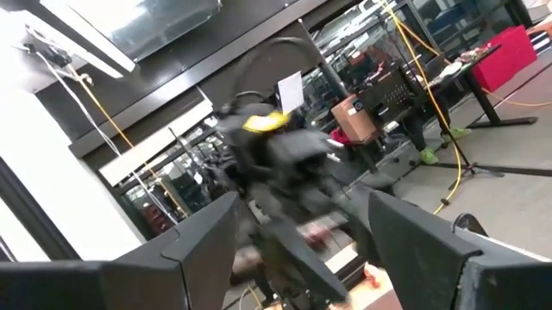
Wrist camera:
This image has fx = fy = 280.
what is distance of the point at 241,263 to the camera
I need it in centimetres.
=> I'd say 25.3 centimetres.
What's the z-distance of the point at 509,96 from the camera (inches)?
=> The point at 509,96 sits about 126.8 inches away.
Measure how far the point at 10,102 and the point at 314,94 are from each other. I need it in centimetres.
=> The distance is about 336.7 centimetres.
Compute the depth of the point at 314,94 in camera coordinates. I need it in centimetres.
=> Somewhere near 364.8 centimetres.
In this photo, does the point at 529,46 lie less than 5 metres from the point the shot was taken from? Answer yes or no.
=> Yes.
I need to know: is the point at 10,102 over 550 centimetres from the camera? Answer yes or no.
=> No.
